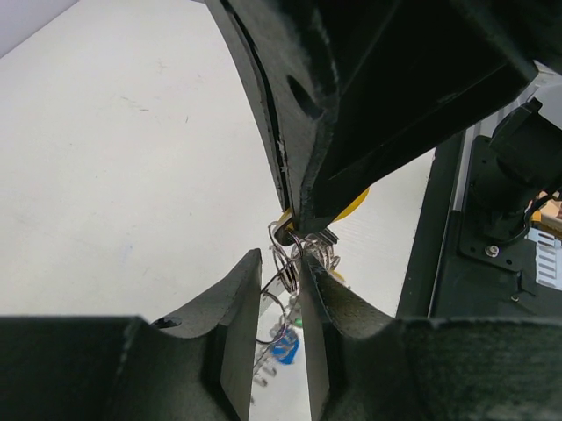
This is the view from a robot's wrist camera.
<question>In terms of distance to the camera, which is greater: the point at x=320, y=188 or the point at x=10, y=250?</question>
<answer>The point at x=10, y=250.</answer>
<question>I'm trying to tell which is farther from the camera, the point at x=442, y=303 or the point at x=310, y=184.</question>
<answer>The point at x=442, y=303.</answer>
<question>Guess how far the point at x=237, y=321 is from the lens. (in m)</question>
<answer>0.082 meters.</answer>
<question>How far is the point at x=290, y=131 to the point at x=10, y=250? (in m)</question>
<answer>0.440 meters.</answer>
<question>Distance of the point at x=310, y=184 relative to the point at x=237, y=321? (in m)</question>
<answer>0.040 meters.</answer>
